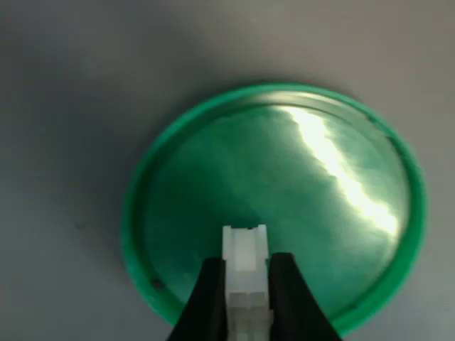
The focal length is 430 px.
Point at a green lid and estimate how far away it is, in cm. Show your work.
Location: (178, 177)
Edges: (126, 198), (424, 216)
Size in pixels = sqrt((424 - 126)^2 + (216 - 198)^2) = 299 px
Real size ≈ 8.8 cm
Distance from the camera = focal length * real size / size in pixels = 430 * 8.8 / 299 = 12.7 cm
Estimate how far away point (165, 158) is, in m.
0.12
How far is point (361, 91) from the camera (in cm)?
11.5
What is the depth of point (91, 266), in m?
0.13
